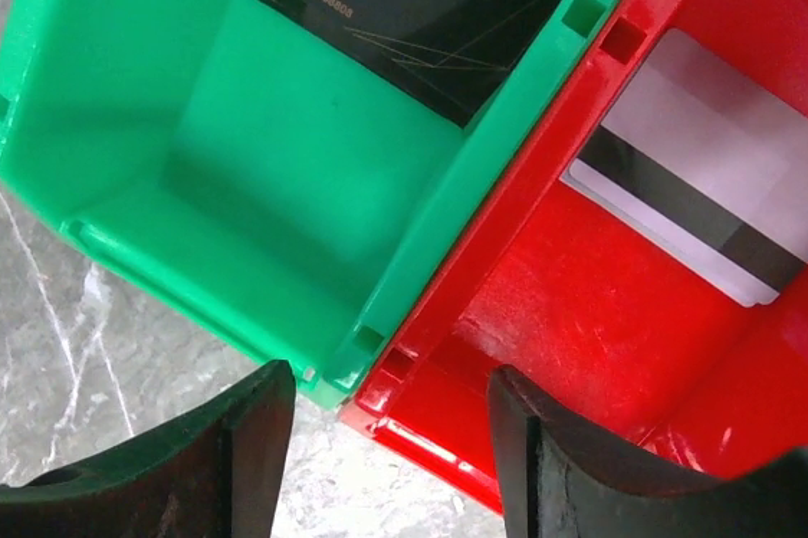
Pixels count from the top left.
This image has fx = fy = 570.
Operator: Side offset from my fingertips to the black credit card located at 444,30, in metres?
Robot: 0.014 metres to the right
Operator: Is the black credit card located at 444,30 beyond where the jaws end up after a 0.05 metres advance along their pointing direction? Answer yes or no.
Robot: Yes
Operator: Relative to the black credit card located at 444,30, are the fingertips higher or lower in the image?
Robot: Lower
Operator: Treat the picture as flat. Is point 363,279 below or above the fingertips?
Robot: Above
